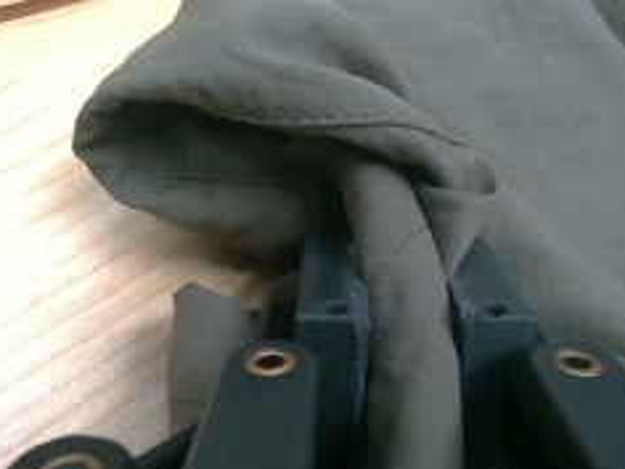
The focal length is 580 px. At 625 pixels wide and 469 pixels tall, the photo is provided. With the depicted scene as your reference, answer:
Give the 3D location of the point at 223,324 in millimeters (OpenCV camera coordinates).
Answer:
(-14, 14, 91)

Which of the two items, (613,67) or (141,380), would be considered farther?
(613,67)

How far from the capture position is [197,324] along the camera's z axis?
0.291ft

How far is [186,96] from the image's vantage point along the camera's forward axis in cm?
8.7

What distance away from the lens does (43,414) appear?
0.317 ft

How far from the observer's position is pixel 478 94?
14.2 cm

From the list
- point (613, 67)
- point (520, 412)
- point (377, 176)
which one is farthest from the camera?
point (613, 67)

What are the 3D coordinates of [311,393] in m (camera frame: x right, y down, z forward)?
(0.000, 0.018, 0.065)

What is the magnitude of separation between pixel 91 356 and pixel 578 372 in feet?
0.263

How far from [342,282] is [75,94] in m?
0.086

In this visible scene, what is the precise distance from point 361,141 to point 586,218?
0.249ft

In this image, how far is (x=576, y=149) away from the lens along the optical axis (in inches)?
5.72

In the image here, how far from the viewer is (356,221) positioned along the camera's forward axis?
9.0 centimetres

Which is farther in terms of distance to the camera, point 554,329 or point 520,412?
point 554,329

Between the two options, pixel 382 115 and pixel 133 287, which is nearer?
pixel 382 115

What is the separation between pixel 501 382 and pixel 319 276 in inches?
1.15

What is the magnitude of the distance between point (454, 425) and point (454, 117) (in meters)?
0.083

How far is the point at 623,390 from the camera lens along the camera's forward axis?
6.3 centimetres

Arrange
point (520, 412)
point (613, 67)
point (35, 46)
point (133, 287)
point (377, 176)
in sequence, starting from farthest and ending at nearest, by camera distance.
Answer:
1. point (613, 67)
2. point (35, 46)
3. point (133, 287)
4. point (377, 176)
5. point (520, 412)

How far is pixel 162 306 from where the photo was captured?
4.37 inches

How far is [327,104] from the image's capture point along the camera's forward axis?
0.087 metres

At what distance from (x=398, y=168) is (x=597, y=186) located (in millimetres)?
77

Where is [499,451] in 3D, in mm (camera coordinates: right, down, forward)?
(25, 29, 75)
